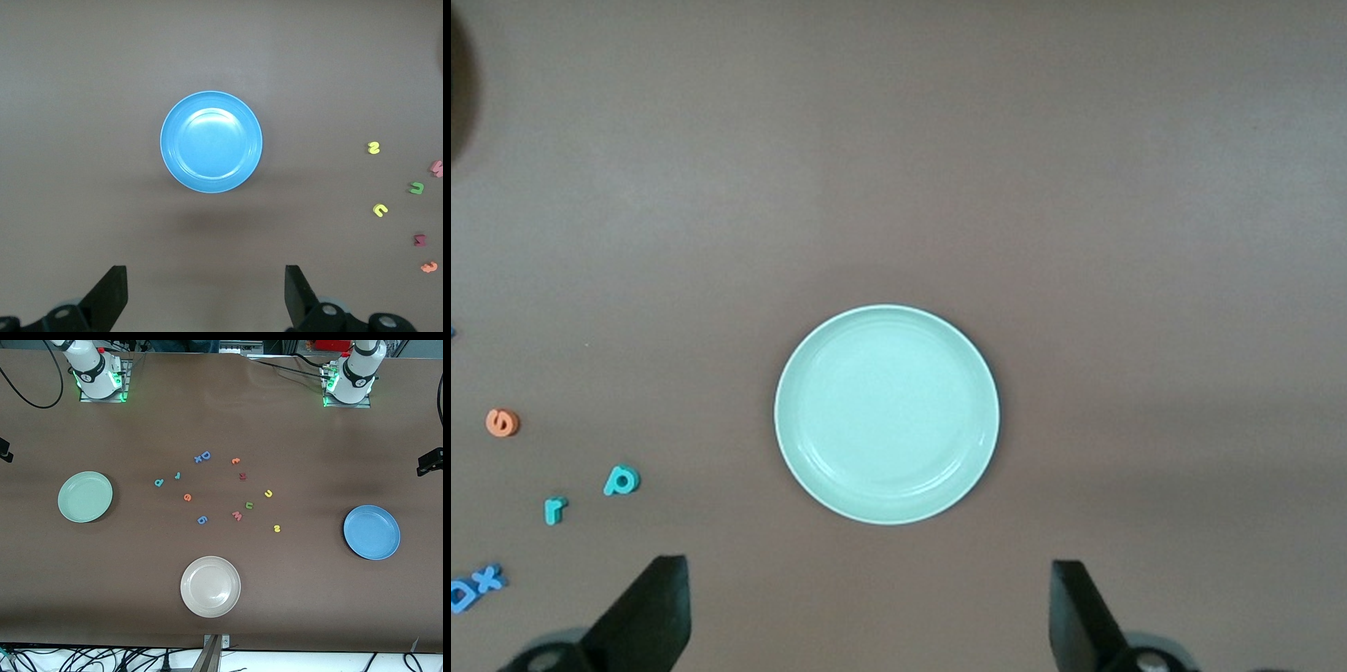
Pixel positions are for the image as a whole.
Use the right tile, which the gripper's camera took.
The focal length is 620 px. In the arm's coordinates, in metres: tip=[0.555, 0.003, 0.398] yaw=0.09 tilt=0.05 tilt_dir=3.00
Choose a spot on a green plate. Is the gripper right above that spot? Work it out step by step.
Green plate: pixel (889, 416)
Going straight down, the gripper lands at: (921, 370)
Offset right in the picture ~ -0.029 m
Offset up in the picture ~ -0.043 m
Picture right, in the arm's axes = (cos(yaw), sin(yaw)) = (cos(0.09), sin(0.09)) = (0.996, 0.090)
Picture up, in the arm's axes = (-sin(yaw), cos(yaw)) = (-0.090, 0.996)
Move = offset right * picture right + offset up * picture up = -0.029 * (0.996, 0.090) + (-0.043) * (-0.090, 0.996) = (-0.025, -0.045) m
Goal = tip + move = (0.555, 0.003) + (-0.025, -0.045) = (0.530, -0.042) m
Distance to move = sqrt((-0.025)**2 + (-0.045)**2) = 0.051 m
Lined up (within 0.02 m)? 0.051 >= 0.02, so no
